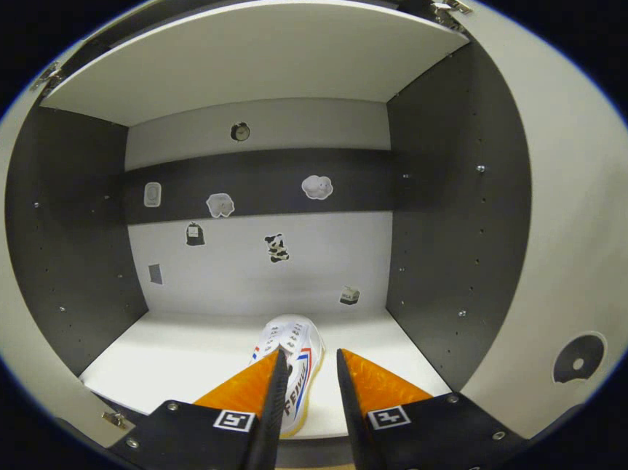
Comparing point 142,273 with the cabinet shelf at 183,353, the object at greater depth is point 142,273.
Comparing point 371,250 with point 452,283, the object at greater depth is point 371,250.
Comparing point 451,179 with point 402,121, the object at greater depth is point 402,121.
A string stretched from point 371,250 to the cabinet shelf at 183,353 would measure 0.38 m.
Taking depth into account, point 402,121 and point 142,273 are 0.57 m apart.
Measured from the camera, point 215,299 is 0.40 m away.
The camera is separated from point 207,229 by 0.37 m.
